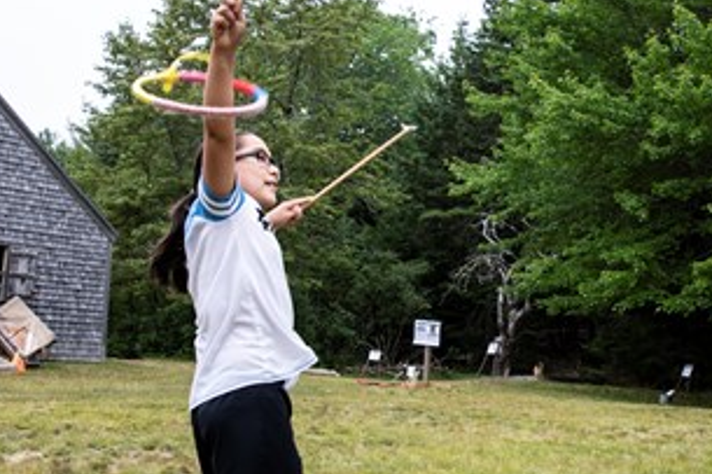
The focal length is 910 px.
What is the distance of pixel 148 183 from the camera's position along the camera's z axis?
29.9 m

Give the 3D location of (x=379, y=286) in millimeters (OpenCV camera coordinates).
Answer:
(832, 1649, 30668)

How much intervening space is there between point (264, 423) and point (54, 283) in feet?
71.9

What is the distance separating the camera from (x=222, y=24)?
2590mm

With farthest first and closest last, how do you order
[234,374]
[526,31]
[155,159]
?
[155,159]
[526,31]
[234,374]

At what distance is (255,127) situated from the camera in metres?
28.7

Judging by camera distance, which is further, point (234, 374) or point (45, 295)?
point (45, 295)

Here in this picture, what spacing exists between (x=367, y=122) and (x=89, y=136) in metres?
11.7

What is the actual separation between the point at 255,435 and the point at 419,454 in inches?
202

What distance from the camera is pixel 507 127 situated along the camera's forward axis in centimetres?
2017

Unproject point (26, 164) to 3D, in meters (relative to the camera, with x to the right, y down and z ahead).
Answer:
(-8.08, -1.79, 23.37)

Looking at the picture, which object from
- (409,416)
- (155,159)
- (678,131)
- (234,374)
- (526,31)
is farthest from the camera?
(155,159)

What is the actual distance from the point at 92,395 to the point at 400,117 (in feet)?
91.1

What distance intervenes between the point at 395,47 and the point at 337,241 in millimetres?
18183

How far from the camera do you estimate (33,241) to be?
23264mm

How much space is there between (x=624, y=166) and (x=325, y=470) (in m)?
12.3

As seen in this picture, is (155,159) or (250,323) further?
(155,159)

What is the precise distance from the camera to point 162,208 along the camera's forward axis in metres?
30.0

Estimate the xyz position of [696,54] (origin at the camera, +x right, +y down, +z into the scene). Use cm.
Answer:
(596, -318, 1541)

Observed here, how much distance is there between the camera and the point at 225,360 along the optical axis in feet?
9.47

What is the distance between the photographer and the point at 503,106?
20472 mm

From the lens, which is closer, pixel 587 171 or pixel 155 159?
pixel 587 171

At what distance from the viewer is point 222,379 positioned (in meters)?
2.86
